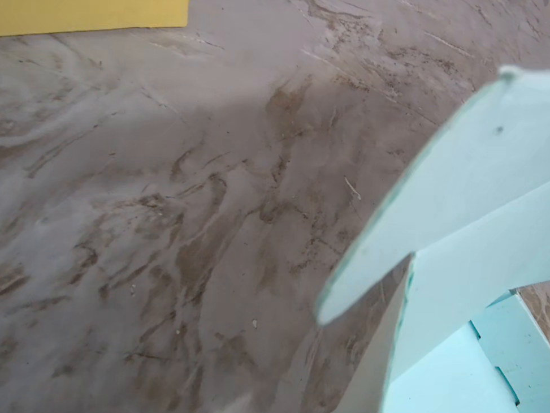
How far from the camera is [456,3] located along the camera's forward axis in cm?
43.5

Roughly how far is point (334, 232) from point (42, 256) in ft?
0.48

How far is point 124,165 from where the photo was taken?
224 millimetres

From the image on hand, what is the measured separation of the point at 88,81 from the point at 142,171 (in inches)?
2.30

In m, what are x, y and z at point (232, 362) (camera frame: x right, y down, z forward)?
(-0.019, 0.072, 0.192)

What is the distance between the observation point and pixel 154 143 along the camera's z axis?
0.773ft

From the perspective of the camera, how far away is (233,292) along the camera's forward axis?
20.7cm

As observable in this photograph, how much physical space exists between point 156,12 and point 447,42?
0.29 meters

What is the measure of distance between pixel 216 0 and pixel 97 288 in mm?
212

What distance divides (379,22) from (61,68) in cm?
26.3

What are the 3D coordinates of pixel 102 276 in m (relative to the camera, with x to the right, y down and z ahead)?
(-0.077, 0.031, 0.196)

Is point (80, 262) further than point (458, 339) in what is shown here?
No

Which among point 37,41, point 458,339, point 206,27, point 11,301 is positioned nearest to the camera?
point 11,301

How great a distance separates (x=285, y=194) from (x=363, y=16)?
0.691 ft

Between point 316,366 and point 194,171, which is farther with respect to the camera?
point 194,171

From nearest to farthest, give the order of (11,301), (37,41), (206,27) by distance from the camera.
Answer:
(11,301) → (37,41) → (206,27)

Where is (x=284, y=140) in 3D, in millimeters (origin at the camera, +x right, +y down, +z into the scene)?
(8, -41, 263)

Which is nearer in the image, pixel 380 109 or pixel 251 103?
pixel 251 103

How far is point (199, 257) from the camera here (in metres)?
0.21

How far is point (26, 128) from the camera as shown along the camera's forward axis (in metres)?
0.22

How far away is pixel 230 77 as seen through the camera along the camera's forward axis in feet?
0.90

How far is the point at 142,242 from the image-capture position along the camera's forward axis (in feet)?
0.68

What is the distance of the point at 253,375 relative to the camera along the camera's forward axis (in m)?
0.19
